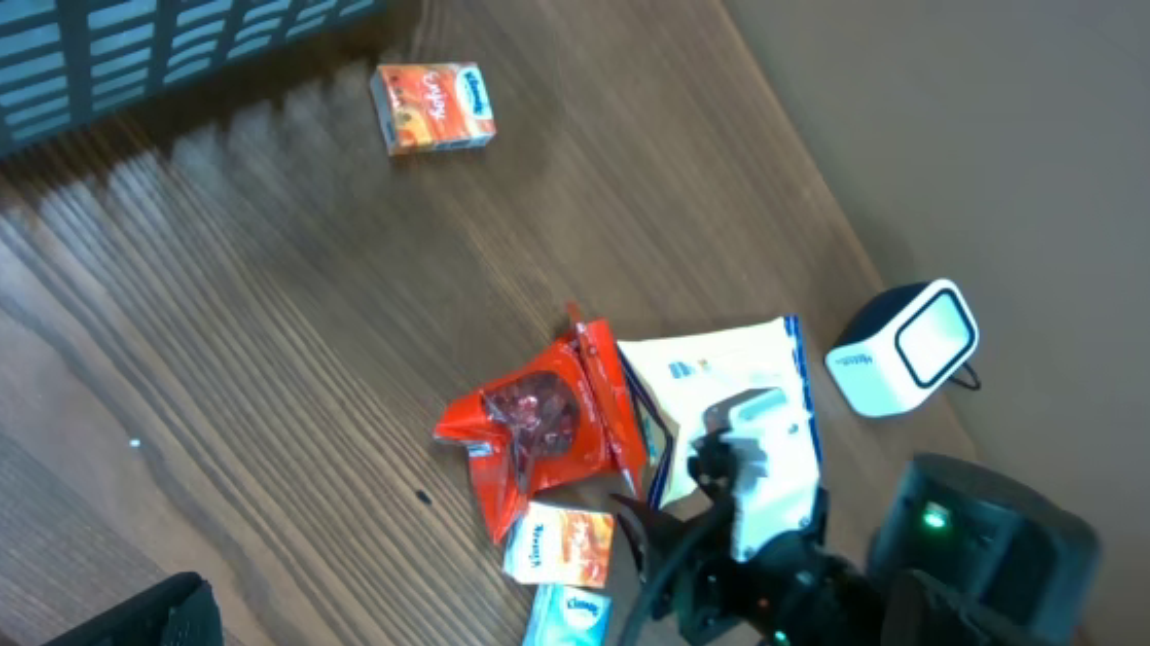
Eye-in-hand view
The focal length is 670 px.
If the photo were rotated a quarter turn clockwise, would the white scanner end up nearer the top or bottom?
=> Bottom.
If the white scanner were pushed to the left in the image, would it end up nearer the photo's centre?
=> Yes.
